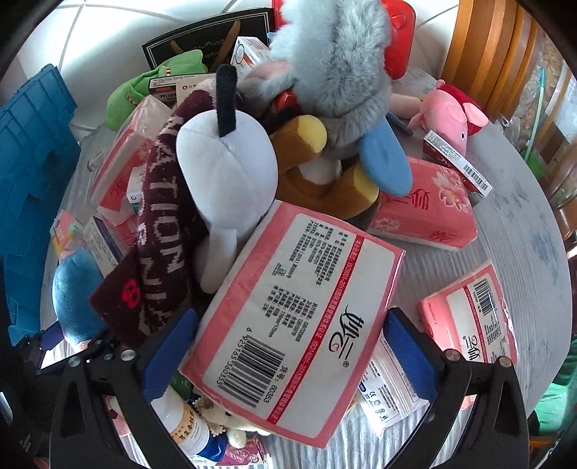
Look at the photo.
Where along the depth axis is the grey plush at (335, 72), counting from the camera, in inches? 4.3 inches
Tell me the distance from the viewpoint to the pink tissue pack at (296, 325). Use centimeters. 9.6 centimeters
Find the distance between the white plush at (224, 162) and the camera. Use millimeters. 91 millimeters
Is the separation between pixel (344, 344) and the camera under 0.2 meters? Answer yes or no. yes
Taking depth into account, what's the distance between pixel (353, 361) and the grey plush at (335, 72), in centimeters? 16.5 centimeters
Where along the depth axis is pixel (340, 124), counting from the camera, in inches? 5.4 inches
